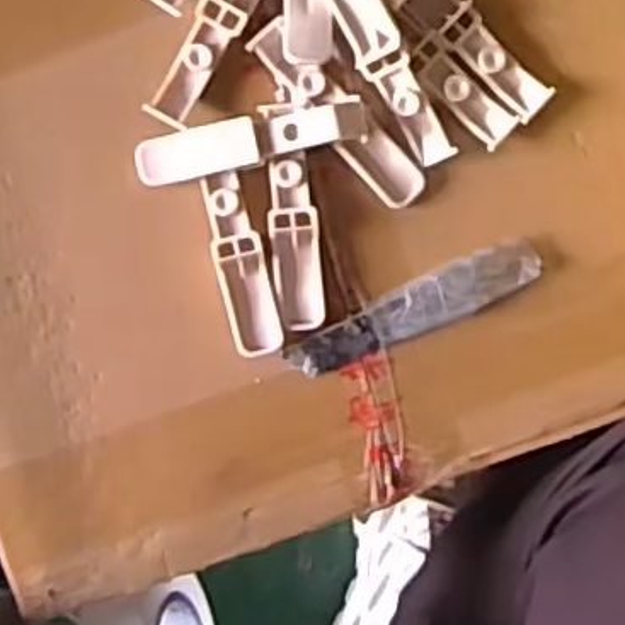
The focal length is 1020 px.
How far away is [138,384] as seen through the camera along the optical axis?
45.6 cm

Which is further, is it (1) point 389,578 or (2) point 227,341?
(1) point 389,578

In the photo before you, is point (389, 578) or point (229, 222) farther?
point (389, 578)

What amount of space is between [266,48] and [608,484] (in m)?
0.233

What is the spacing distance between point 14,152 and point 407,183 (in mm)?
174

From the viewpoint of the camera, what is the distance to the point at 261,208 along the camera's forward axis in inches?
17.59

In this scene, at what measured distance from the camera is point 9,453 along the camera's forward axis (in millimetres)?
451

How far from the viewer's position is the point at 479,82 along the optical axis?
452mm

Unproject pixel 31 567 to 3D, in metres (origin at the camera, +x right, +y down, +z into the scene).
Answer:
(-0.123, 0.112, 0.451)

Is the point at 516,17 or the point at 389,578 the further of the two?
the point at 389,578

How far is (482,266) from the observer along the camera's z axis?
1.508ft

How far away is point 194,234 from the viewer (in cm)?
45.2

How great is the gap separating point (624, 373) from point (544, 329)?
43 millimetres

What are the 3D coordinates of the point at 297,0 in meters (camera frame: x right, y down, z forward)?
(-0.007, -0.135, 0.437)

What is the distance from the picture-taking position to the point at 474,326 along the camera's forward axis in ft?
1.522

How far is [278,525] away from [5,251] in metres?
0.172

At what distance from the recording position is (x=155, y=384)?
456 mm

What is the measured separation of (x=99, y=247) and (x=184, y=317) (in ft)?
0.159

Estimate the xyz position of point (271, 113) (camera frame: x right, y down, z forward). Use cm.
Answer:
(-1.8, -8.8, 44.4)

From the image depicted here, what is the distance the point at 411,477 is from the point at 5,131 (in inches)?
9.33

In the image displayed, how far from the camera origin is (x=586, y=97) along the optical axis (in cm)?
46.4
